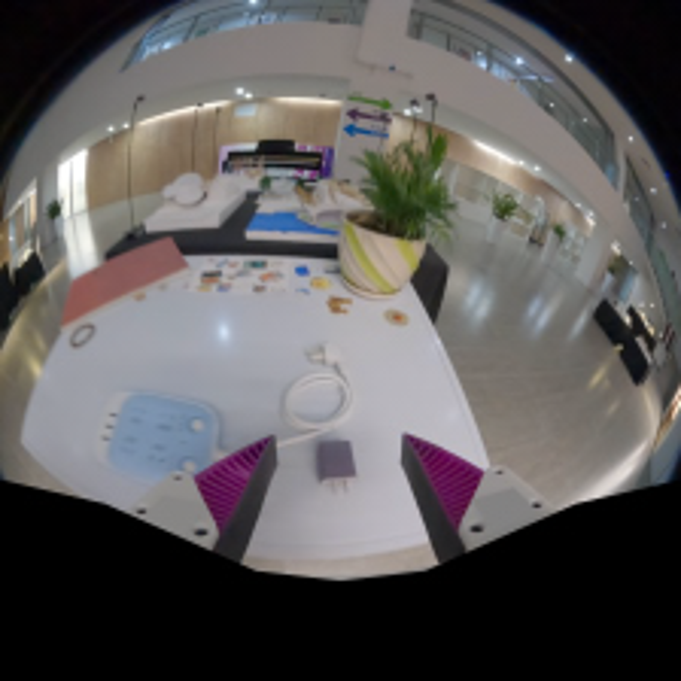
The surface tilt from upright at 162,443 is 88°.
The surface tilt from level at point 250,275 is 1°.
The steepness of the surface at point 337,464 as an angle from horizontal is 2°.
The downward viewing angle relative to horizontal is 42°.
